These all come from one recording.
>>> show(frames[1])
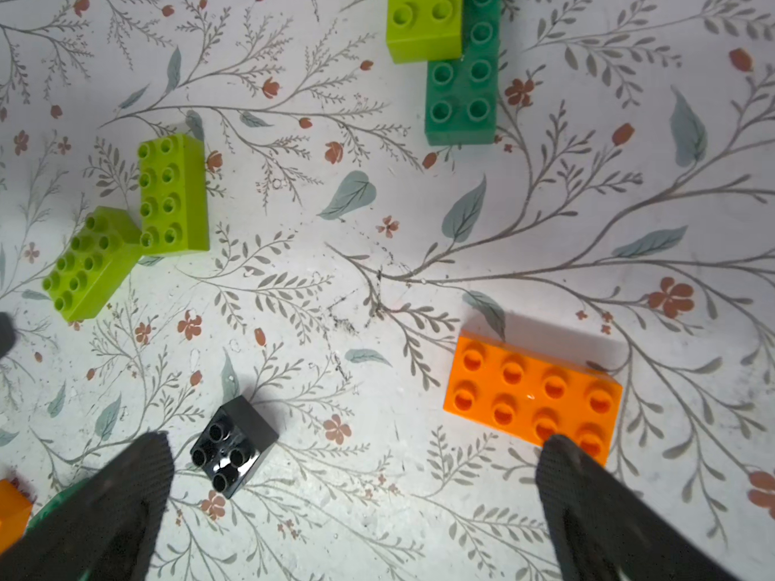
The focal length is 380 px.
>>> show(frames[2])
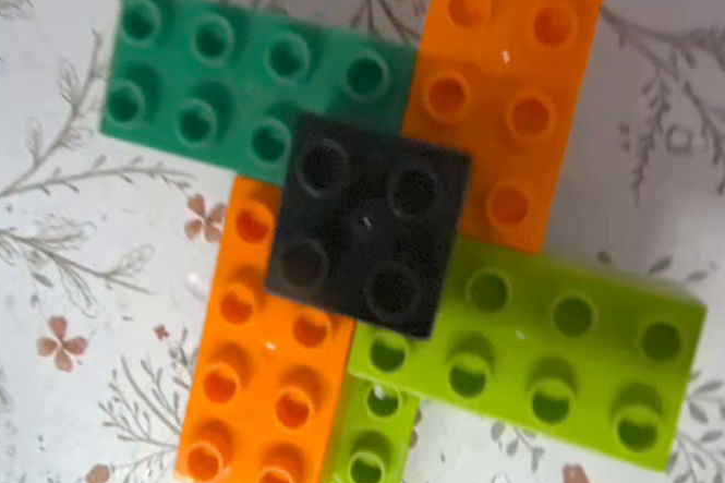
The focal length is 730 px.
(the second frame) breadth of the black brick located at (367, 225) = 3.1 cm
